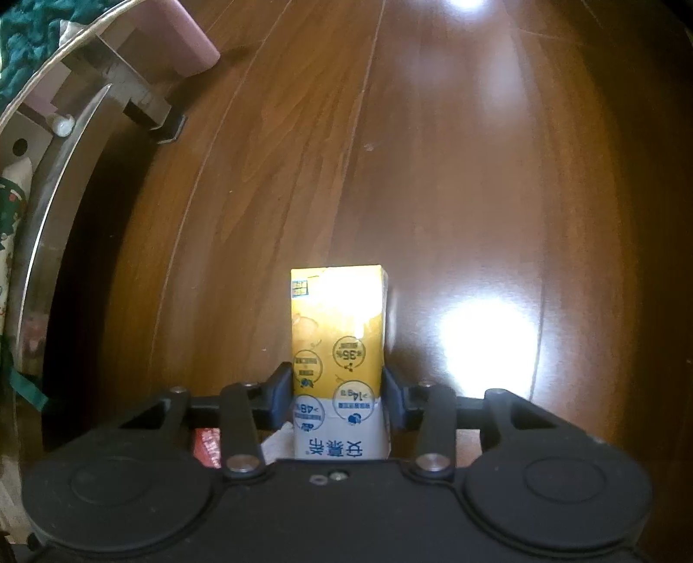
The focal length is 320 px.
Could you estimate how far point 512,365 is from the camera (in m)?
0.171

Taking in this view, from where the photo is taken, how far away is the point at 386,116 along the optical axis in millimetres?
228

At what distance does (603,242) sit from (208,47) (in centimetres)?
44.8

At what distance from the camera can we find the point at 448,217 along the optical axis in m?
0.199

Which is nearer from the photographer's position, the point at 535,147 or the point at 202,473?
the point at 202,473

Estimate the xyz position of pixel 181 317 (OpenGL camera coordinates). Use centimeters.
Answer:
(-12.9, -1.8, -24.1)

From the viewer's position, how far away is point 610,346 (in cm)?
15.3

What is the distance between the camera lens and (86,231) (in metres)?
0.308

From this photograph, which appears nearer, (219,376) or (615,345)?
(615,345)

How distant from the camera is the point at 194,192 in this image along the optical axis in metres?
0.265

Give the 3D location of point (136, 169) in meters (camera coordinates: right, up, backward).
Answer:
(-0.236, 0.145, -0.301)

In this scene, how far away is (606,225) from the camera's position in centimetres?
16.6

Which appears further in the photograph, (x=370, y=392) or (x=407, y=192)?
(x=407, y=192)

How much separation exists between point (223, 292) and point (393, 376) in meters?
0.159

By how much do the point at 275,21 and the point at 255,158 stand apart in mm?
253

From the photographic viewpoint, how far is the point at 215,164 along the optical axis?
265 millimetres

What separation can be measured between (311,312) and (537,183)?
181mm

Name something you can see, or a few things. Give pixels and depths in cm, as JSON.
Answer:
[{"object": "floor", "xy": [484, 338], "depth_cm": 17.9}, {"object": "red wrapper", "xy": [206, 446], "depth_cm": 17.3}]
